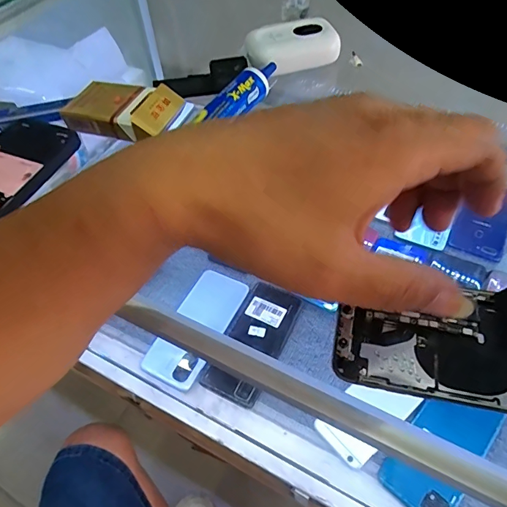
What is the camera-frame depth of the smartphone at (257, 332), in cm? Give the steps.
Edges: (281, 289), (225, 397)
True span parallel to the image plane ≈ 15.7 cm
Span in the image = √((281 - 225)² + (397 - 289)²) = 122 px
Focal length ≈ 410 px
Distance from the camera = focal length × true span / span in the image = 410 × 15.7 / 122 = 52.8 cm
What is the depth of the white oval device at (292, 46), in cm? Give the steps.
Edges: (246, 56), (339, 36)
True span parallel to the image plane ≈ 9.4 cm
Span in the image = √((339 - 246)² + (56 - 36)²) = 95 px
Distance from the camera = focal length × true span / span in the image = 410 × 9.4 / 95 = 40.6 cm
